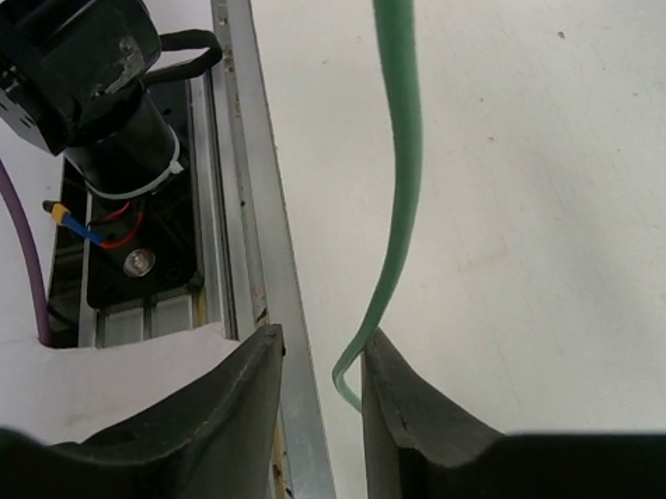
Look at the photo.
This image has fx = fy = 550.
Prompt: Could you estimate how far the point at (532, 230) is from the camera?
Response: About 11.9 inches

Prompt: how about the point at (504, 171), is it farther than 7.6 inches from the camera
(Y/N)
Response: Y

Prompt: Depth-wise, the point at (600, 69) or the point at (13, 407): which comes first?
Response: The point at (13, 407)

